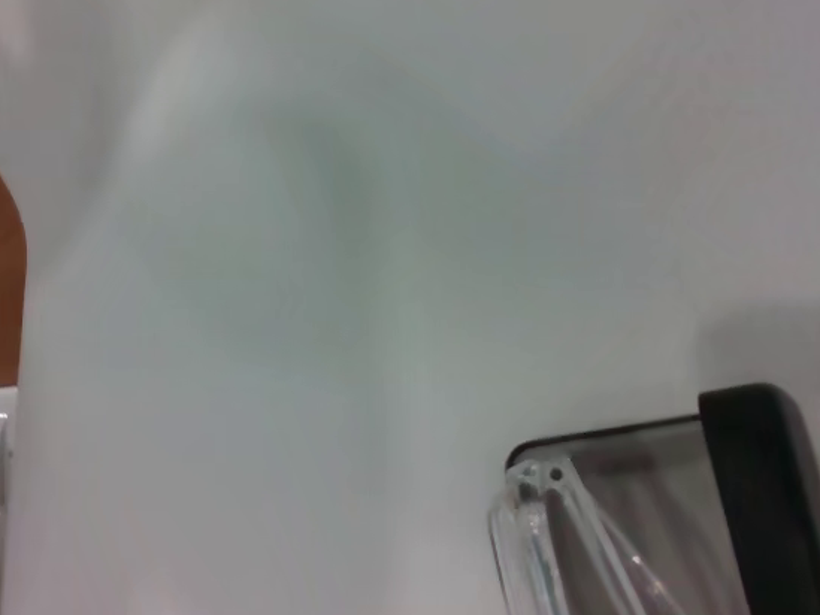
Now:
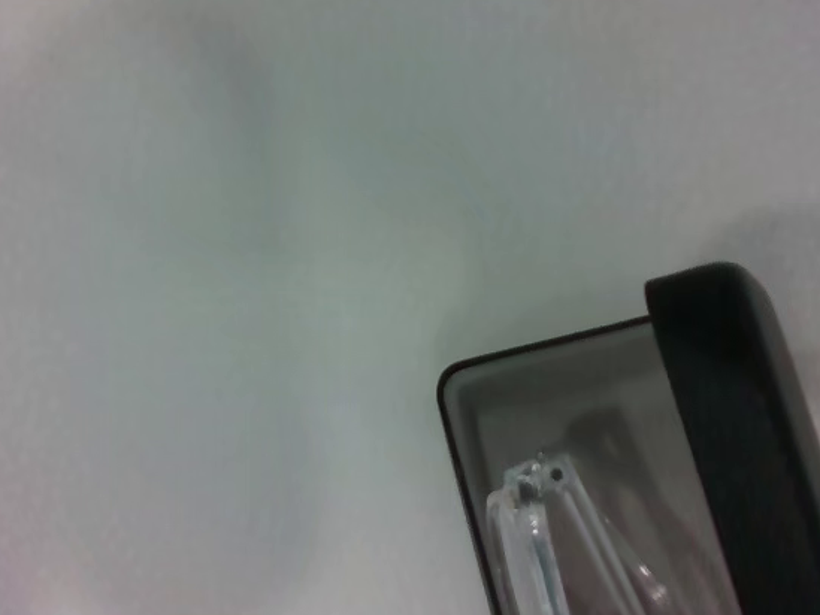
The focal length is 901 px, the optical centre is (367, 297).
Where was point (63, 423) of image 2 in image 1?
[165, 462]
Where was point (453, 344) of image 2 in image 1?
[511, 419]
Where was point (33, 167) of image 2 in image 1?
[155, 238]
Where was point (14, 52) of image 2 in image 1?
[144, 138]
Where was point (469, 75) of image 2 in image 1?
[538, 189]
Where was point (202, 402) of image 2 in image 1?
[288, 453]
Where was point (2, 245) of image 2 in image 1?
[123, 303]
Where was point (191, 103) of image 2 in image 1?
[296, 193]
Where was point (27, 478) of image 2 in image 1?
[131, 509]
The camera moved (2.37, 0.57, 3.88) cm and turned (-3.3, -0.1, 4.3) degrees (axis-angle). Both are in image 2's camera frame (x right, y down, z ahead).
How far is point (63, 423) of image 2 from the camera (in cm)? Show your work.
Same point in image 1: (165, 462)
Lens distortion: small
Corrected for the turn = (165, 462) rotated by (3.3, 0.1, -4.3) degrees = (179, 423)
Parallax in x = 179 - 63 = 116 px
Pixels from centre = 179 - 367 = -188 px
Depth = (focal length * move right - pixels from centre * move ahead) / parallax = (901 * 2.37 - (-188) * 3.88) / 116 = (2135.37 - (-729.44)) / 116 = 2864.81 / 116 = 24.7 cm
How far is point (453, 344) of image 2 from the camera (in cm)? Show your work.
Same point in image 1: (511, 419)
Lens distortion: small
Corrected for the turn = (511, 419) rotated by (3.3, 0.1, -4.3) degrees = (519, 355)
Parallax in x = 519 - 453 = 66 px
Pixels from centre = 519 - 367 = 152 px
Depth = (focal length * move right - pixels from centre * move ahead) / parallax = (901 * 2.37 - 152 * 3.88) / 66 = (2135.37 - 589.76) / 66 = 1545.61 / 66 = 23.4 cm
